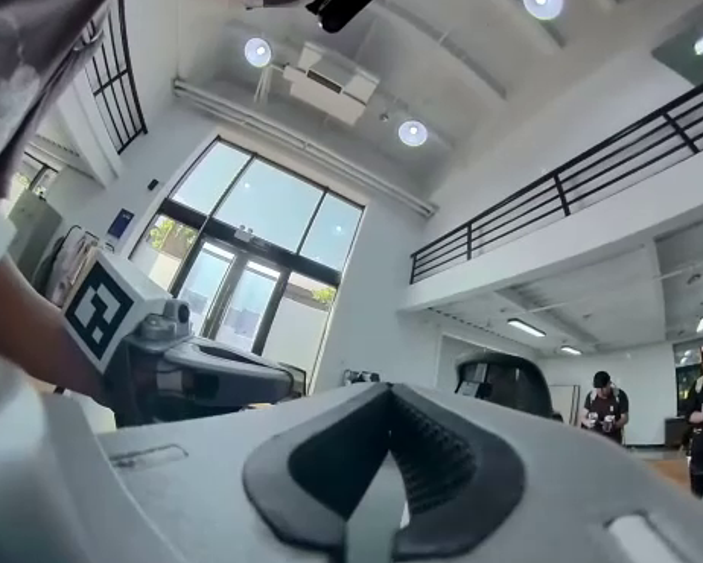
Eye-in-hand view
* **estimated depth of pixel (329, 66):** 2.81 m
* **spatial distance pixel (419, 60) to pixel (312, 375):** 5.97 m
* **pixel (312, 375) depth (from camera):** 3.80 m
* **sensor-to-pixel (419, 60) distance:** 3.01 m
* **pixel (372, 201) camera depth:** 4.86 m
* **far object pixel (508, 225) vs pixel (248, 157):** Pixel (248, 157)
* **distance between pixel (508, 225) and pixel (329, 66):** 3.72 m
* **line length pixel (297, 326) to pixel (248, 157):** 3.57 m
